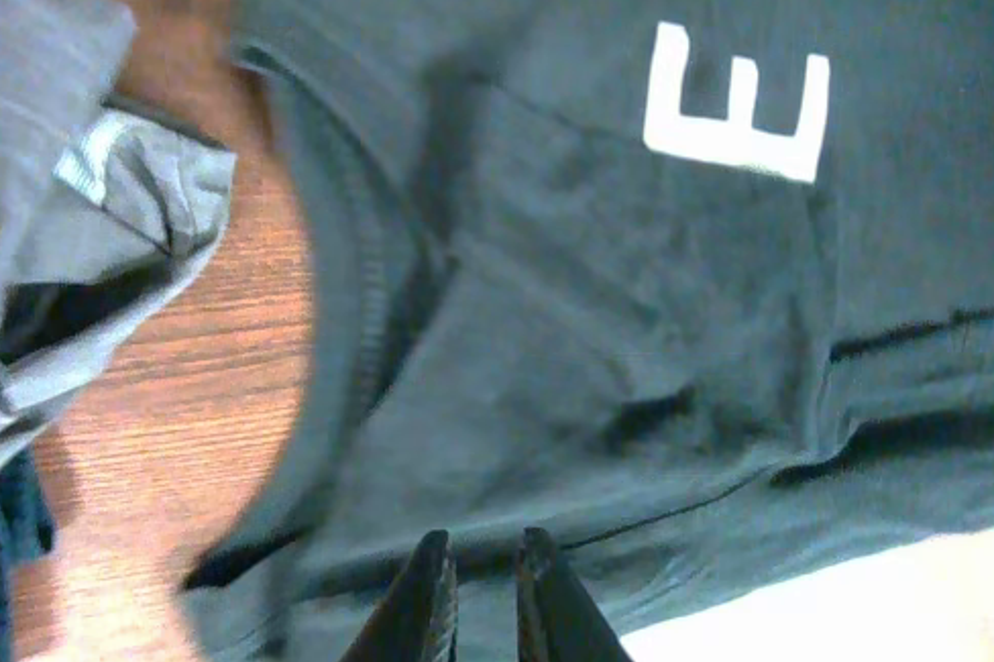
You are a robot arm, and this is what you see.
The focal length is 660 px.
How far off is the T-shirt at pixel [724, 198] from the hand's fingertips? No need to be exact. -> Approx. 21 cm
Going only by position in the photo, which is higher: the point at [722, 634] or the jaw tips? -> The jaw tips
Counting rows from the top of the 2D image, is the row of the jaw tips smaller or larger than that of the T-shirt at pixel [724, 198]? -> Larger
